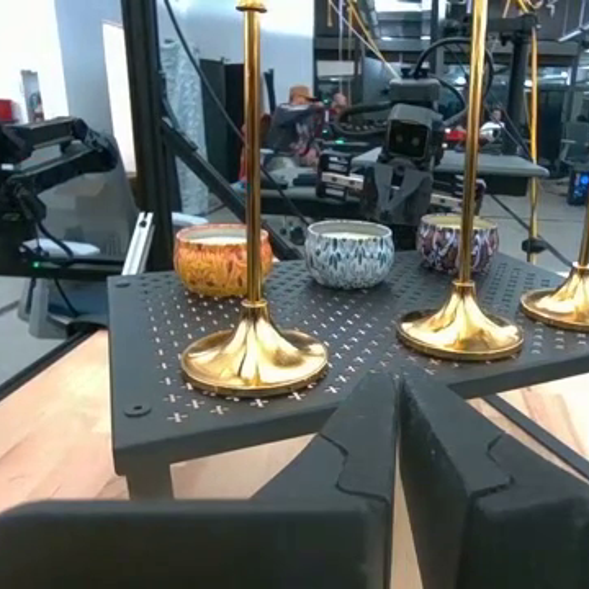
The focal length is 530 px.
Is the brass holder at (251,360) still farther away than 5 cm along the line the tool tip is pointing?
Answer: Yes
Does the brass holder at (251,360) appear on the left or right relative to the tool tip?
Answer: left
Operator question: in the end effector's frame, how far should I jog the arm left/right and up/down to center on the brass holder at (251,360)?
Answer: 5.2 cm left / 4.8 cm down
